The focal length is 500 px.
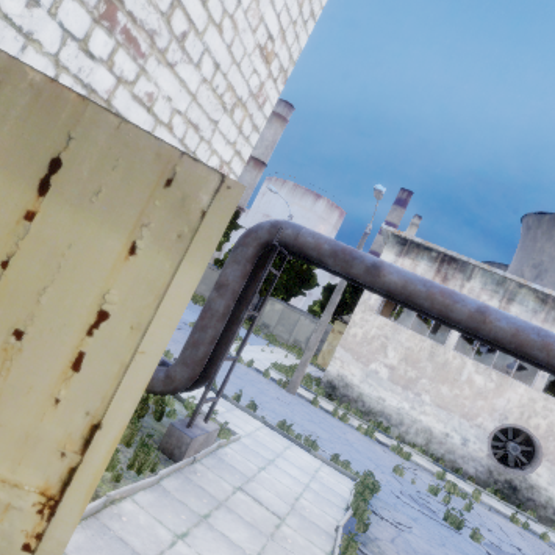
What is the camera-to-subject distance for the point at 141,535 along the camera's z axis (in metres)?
7.24

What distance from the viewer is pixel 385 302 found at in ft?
151

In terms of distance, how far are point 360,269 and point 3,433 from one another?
830 cm

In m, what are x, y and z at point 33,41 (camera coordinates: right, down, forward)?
(-1.79, -1.74, 3.28)

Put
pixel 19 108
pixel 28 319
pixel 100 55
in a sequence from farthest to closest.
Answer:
pixel 100 55, pixel 28 319, pixel 19 108

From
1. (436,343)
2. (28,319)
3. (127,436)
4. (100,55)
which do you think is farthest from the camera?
(436,343)

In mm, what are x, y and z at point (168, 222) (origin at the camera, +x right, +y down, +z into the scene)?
(-546, -273, 2386)

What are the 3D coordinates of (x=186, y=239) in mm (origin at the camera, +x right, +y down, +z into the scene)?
(-461, -192, 2440)

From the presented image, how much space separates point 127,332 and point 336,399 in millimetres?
27384

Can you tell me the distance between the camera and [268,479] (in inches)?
481

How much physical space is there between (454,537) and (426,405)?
12.1 meters

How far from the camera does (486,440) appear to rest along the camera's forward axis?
2724 centimetres

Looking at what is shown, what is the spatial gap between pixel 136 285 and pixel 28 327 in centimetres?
53

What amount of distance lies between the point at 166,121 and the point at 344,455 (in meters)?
15.7

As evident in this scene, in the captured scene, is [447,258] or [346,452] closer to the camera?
[346,452]

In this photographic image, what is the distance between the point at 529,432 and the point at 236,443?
18.1 meters

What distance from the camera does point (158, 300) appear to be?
2434mm

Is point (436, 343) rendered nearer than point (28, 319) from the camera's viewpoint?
No

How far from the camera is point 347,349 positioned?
2906cm

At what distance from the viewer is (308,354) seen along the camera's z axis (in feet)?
81.7

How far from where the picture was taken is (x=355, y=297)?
5594 centimetres

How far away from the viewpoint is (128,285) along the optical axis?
236 centimetres

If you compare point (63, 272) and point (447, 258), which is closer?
point (63, 272)
